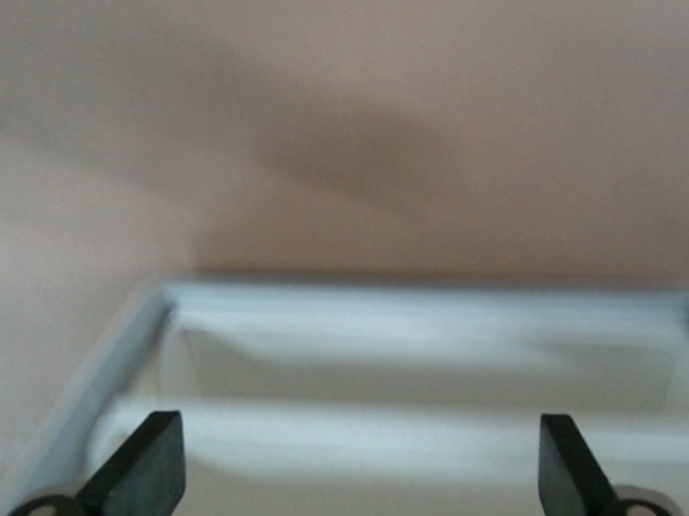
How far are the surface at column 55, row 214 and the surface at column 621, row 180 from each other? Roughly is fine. Around 28 centimetres
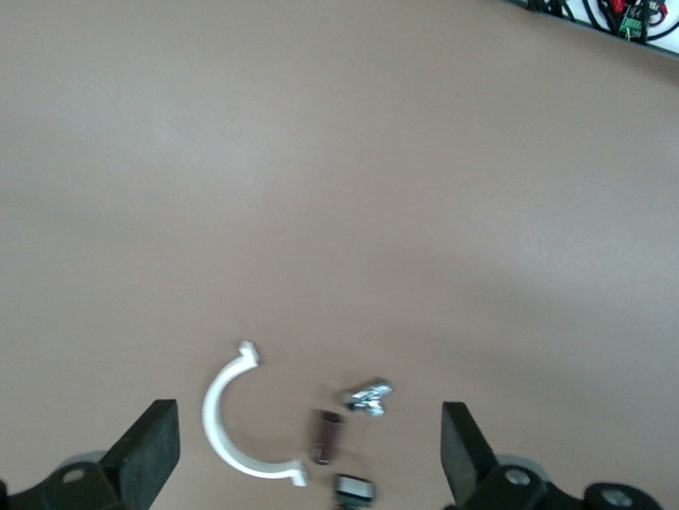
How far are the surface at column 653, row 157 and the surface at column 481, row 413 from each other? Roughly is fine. Around 38 centimetres
